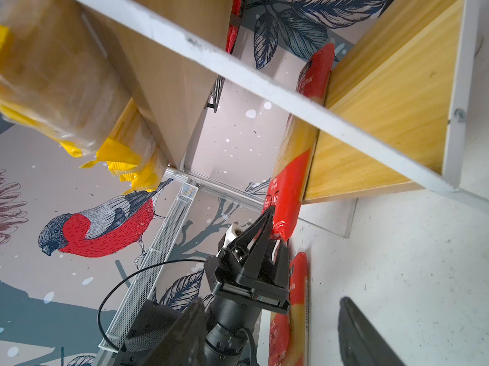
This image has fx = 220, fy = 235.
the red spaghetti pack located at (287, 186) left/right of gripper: right
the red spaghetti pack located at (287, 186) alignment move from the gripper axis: right: 0.022 m, down: 0.041 m
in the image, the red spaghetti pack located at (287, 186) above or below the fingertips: above
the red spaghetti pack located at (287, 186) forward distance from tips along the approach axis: 0.179 m
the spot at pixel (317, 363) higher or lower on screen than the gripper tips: lower
